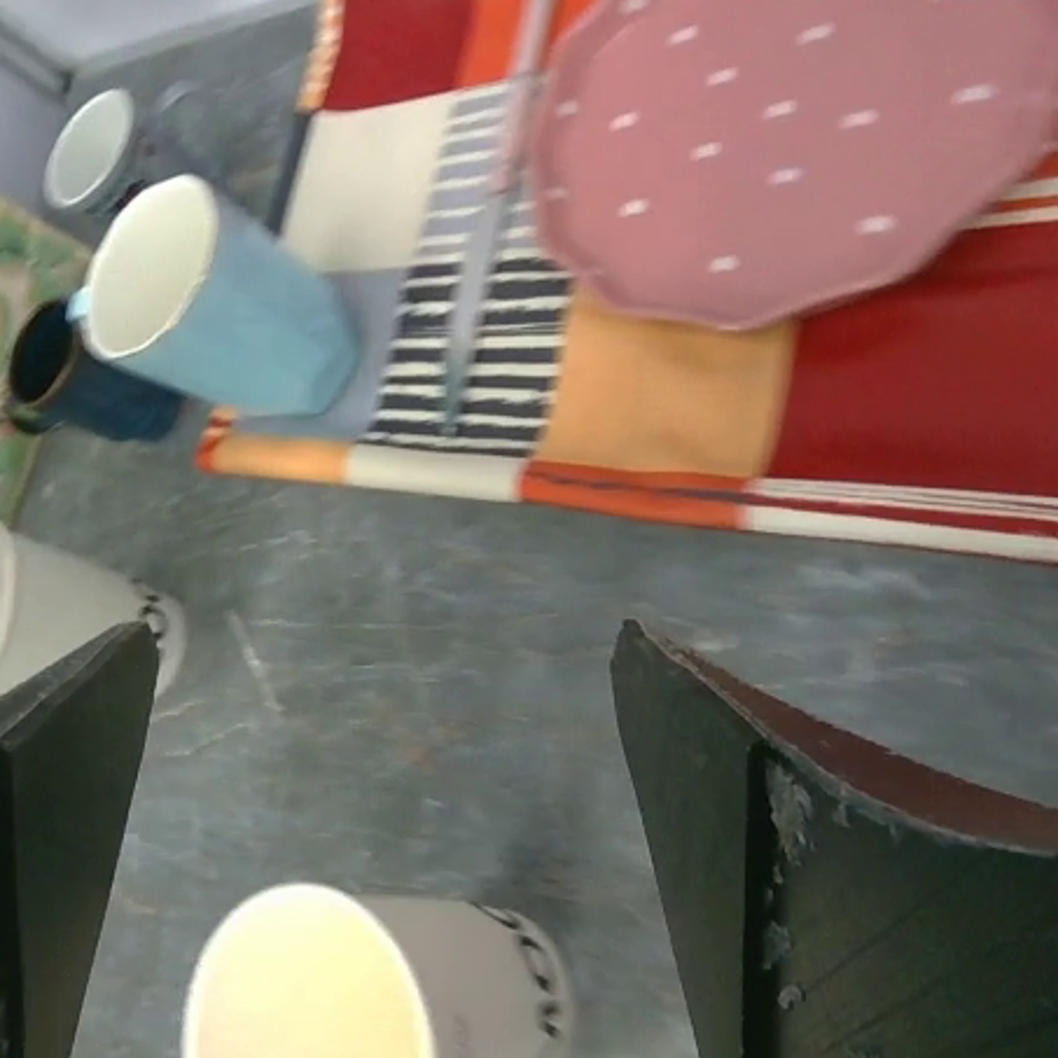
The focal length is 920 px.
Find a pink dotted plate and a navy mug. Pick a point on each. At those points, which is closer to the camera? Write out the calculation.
Pink dotted plate: pixel (769, 131), depth: about 34.4 cm
Navy mug: pixel (89, 386), depth: about 48.0 cm
Compare the depths: 34.4 < 48.0
Closer to the camera: pink dotted plate
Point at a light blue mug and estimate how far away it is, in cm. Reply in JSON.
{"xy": [195, 304], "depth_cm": 36.2}
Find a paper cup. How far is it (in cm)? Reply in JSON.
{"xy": [318, 982], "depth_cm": 27.5}
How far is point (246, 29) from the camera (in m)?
0.60
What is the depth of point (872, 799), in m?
0.08
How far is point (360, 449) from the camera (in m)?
0.42
